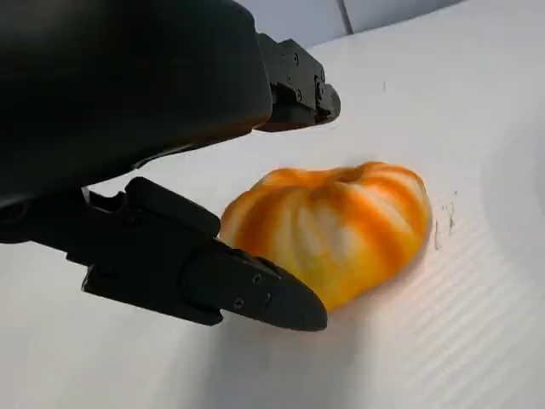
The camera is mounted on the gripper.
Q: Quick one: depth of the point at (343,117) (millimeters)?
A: Close to 264 mm.
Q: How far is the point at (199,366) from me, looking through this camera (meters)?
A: It's roughly 0.153 m from the lens.
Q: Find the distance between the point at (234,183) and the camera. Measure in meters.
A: I'd estimate 0.263 m.
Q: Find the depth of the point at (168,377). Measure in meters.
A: 0.156 m or so.
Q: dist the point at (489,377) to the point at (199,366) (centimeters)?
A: ~11.5 cm
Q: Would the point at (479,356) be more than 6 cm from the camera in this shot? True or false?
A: true
